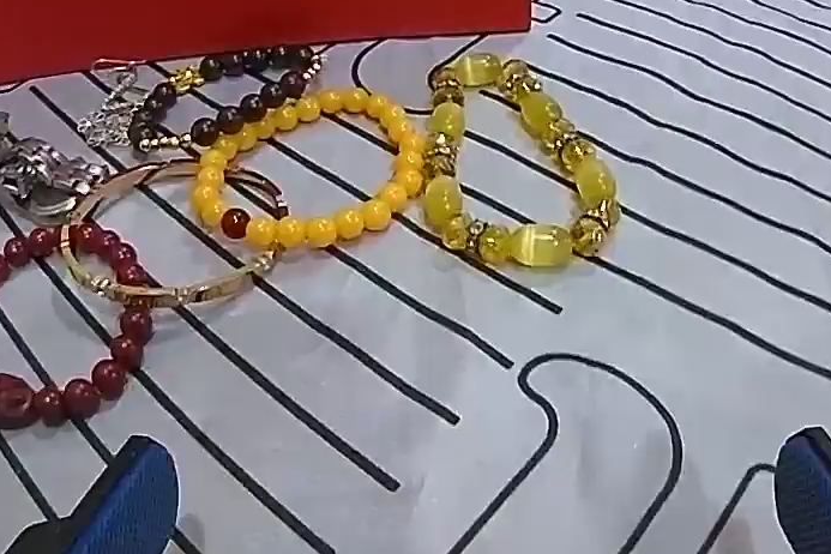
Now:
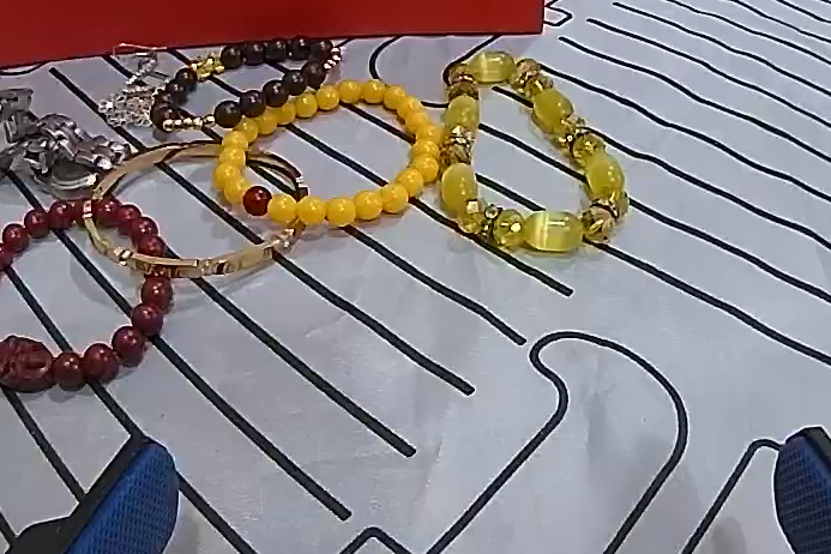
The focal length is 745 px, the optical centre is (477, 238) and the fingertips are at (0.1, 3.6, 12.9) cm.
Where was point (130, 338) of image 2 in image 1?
[110, 372]
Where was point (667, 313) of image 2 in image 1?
[661, 329]
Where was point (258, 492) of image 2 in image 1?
[241, 531]
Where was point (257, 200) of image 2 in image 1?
[234, 223]
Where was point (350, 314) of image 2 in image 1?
[332, 341]
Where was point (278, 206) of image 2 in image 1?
[257, 228]
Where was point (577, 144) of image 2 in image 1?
[567, 149]
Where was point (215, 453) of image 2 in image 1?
[198, 492]
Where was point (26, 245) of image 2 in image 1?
[7, 274]
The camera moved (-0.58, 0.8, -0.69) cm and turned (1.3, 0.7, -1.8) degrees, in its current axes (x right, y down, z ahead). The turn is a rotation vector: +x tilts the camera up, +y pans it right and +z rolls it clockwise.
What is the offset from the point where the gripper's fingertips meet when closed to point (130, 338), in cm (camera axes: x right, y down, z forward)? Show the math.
Match in image 1: (110, 372)
Lens distortion: too large to triangulate
Depth ≈ 15.5 cm
Right of the camera ≈ -7.9 cm
Down from the camera ≈ 2.3 cm
Offset = (right, down, depth) - fingertips = (-7.9, 2.3, 15.5) - (0.1, 3.6, 12.9) = (-8.0, -1.3, 2.6) cm
Would the fingertips close on that exact spot? no
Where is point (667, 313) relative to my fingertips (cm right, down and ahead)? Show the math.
Match in image 1: (661, 329)
Lens distortion: small
Without the rotation = (661, 329) rotated by (-1.3, -0.7, 1.8) degrees = (649, 352)
Parallax in y = 352 - 313 = 39 px
Pixels from centre = 352 - 238 = 114 px
Depth = (focal length × move down - pixels from centre × move ahead) / parallax = (745 × 0.8 - 114 × (-0.69)) / 39 = (596 - (-78.66)) / 39 = 674.66 / 39 = 17.3 cm
Right of the camera = (x - centre x) × depth / focal length = (667 - 477) × 17.3 / 745 = 4.4 cm
Down from the camera = (y - centre y) × depth / focal length = (313 - 238) × 17.3 / 745 = 1.7 cm
Offset = (right, down, depth) - fingertips = (4.4, 1.7, 17.3) - (0.1, 3.6, 12.9) = (4.3, -1.9, 4.4) cm
Would the fingertips close on that exact spot? no
